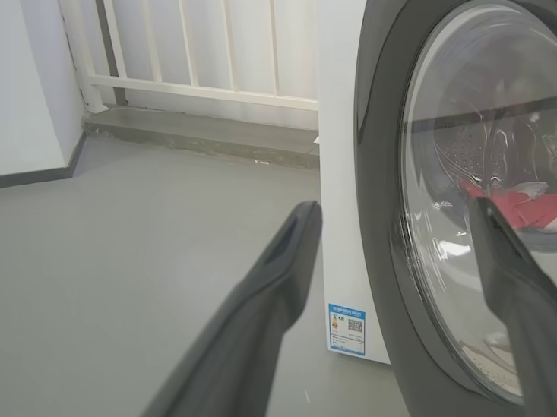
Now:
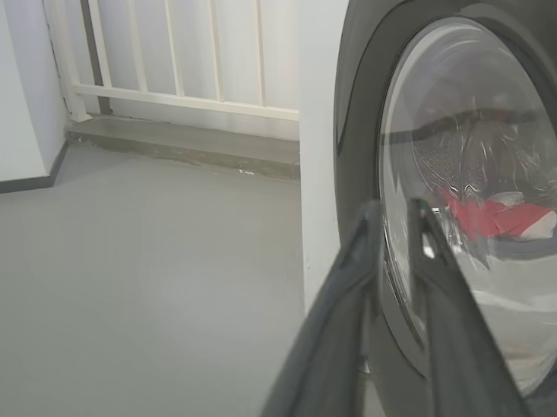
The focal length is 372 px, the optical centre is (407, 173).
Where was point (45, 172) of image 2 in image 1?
[65, 163]
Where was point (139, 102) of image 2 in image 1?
[154, 93]
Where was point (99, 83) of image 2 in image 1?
[114, 74]
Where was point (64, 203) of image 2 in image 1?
[84, 194]
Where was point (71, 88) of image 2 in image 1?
[87, 79]
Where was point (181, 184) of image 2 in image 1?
[198, 174]
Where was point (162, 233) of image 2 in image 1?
[181, 223]
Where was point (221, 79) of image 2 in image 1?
[235, 69]
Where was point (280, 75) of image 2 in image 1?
[294, 64]
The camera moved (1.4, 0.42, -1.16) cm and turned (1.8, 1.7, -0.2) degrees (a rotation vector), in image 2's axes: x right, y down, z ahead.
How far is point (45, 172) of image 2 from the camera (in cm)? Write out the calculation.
Match in image 1: (65, 163)
Lens distortion: too large to triangulate
Depth ≈ 127.8 cm
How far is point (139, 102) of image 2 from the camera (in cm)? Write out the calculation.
Match in image 1: (154, 93)
Lens distortion: too large to triangulate
Depth ≈ 156.7 cm
